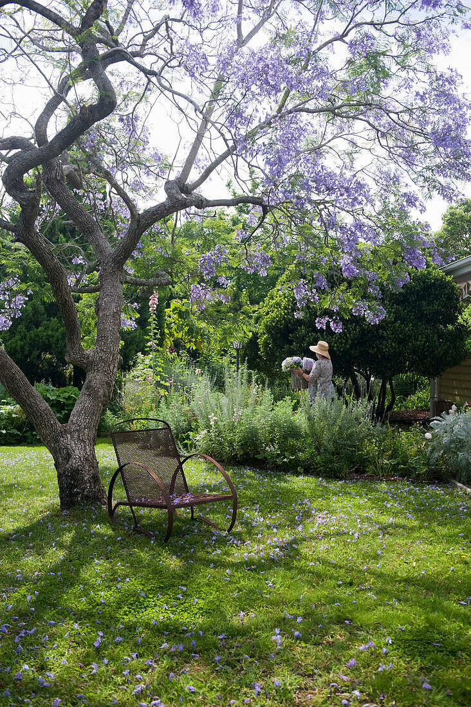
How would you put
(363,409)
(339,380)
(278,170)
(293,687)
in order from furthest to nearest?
(339,380)
(363,409)
(278,170)
(293,687)

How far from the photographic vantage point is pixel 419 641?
282 centimetres

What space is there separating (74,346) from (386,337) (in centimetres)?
635

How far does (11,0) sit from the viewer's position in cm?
471

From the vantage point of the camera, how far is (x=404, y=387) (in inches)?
600

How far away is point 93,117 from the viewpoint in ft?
16.6

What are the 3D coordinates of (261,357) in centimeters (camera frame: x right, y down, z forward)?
(61, 8, 1228)

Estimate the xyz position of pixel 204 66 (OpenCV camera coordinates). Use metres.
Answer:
(-0.34, -3.24, 5.89)

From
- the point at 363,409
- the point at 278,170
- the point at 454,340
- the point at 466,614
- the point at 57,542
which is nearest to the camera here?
the point at 466,614

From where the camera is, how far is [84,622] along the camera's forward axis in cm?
312

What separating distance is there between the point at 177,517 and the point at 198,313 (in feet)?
10.9

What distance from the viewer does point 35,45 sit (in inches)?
214

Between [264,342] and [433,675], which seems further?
[264,342]

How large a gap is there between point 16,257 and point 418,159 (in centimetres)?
574

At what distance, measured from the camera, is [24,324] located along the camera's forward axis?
507 inches

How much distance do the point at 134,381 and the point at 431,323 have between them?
6062 millimetres

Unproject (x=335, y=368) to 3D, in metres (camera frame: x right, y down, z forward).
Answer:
(2.04, 0.31, 10.68)

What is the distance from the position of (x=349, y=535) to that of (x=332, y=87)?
5.20 meters

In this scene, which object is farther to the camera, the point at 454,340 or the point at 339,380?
the point at 339,380

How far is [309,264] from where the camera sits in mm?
6355

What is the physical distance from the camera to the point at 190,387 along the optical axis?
992 centimetres

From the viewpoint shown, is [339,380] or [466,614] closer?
[466,614]

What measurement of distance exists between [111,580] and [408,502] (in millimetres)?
3270
